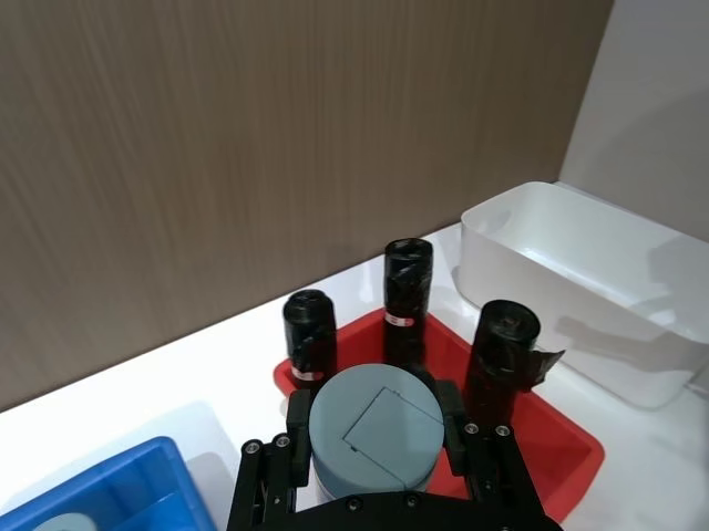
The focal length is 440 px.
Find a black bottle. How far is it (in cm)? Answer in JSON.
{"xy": [308, 310], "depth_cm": 35.0}
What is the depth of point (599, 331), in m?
0.45
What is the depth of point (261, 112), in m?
0.47
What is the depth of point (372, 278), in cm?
66.1
